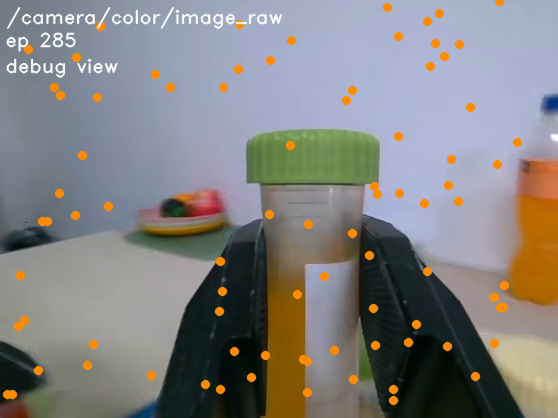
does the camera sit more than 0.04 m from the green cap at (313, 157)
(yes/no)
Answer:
yes
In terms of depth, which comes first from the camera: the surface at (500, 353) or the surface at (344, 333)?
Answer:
the surface at (344, 333)
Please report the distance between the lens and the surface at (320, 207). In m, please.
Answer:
roughly 0.080 m
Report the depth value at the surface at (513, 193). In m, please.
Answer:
roughly 0.470 m
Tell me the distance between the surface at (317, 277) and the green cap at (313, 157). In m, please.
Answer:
roughly 0.029 m
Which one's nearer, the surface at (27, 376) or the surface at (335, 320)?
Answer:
the surface at (335, 320)
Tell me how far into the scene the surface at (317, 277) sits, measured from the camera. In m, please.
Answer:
roughly 0.084 m
